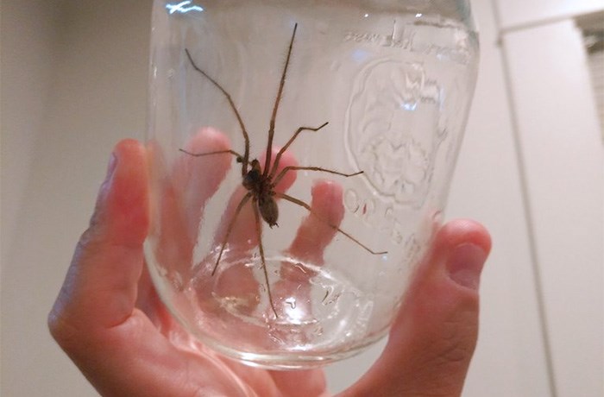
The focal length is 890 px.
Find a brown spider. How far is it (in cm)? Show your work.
Location: (267, 173)
Opposite edges: (278, 316), (296, 23)
Apparent size = √((296 − 278)² + (316 − 23)²) = 294 px
Actual size ≈ 7.7 cm
Distance from the camera = focal length × actual size ÷ apparent size = 890 × 7.7 ÷ 294 = 23.3 cm
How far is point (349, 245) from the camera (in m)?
0.223
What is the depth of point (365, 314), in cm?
21.1
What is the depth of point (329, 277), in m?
0.221
